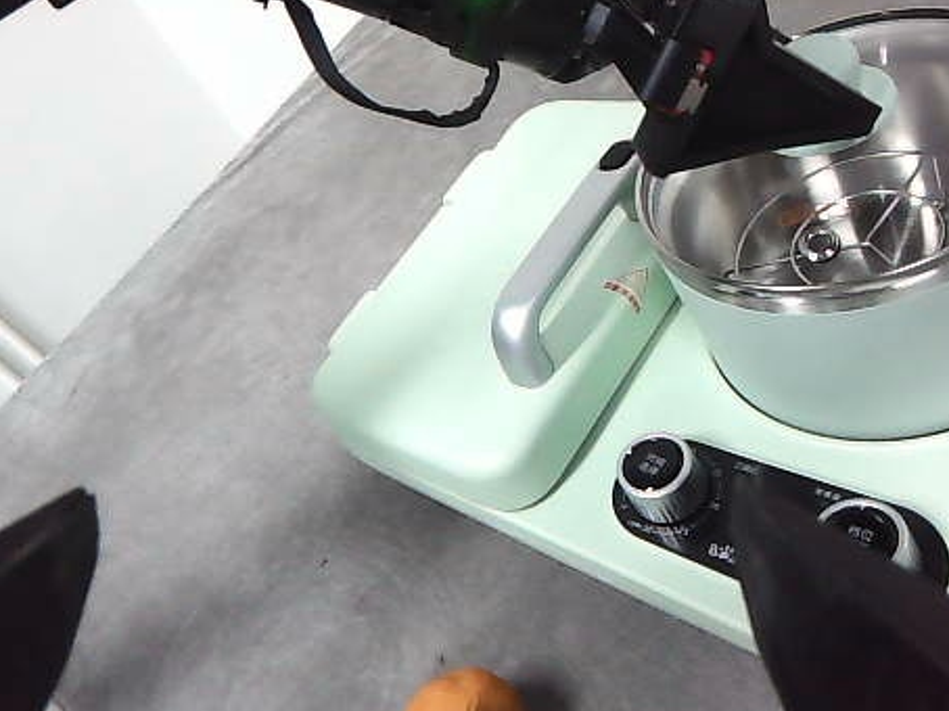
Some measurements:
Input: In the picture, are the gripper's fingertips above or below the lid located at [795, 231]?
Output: Below.
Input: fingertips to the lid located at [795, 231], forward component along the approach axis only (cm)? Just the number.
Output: 25.2
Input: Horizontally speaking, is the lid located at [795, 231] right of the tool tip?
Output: Yes.
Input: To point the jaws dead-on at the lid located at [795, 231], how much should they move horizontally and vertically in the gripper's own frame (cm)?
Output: right 15.0 and down 4.1
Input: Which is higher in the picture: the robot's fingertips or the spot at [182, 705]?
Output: The robot's fingertips.
